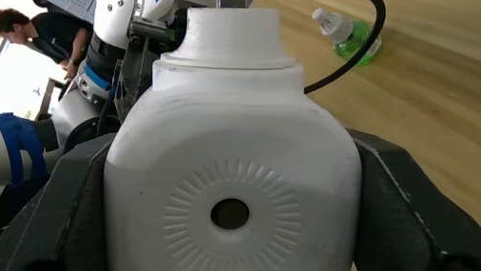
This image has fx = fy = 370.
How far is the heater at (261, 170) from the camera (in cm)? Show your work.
True size ≈ 5.5 cm
Opposite edges: (105, 170), (360, 170)
Size in the image = 360 − 105 = 255 px
Depth = focal length × true size ÷ size in the image = 370 × 5.5 ÷ 255 = 8.0 cm
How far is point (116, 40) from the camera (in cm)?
31.2
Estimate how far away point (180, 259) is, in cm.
8.1
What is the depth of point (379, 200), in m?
0.074
